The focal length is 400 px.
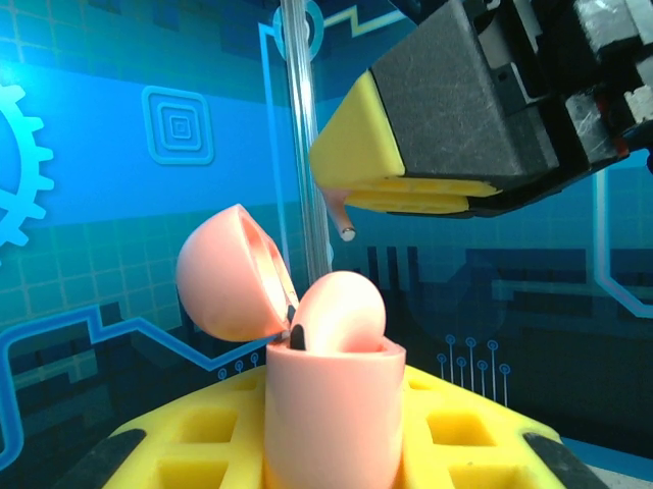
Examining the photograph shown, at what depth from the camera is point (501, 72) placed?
12.1 centimetres

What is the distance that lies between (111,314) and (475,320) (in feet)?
1.857

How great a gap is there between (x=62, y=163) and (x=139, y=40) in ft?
0.714

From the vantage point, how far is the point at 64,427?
48.3cm

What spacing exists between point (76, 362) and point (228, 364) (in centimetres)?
24.4

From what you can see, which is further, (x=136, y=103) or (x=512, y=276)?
(x=512, y=276)

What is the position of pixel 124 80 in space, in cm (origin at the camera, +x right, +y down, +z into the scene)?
(-28.2, -22.9, 55.1)

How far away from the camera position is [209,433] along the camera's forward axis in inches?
2.57

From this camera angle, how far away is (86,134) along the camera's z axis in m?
0.511

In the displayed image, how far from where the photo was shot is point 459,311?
0.693 meters

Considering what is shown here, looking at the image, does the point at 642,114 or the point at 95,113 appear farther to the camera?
the point at 95,113

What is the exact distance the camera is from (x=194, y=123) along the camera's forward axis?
637 mm

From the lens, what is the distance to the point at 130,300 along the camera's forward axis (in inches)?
21.73

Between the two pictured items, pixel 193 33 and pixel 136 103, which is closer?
pixel 136 103

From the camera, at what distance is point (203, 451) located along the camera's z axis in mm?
54

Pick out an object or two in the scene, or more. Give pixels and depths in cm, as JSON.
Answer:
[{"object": "pink charging case", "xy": [331, 406], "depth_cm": 5.0}]

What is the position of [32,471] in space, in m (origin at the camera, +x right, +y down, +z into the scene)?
(-0.341, 0.264, 0.456)

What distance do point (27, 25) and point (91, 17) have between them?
81mm
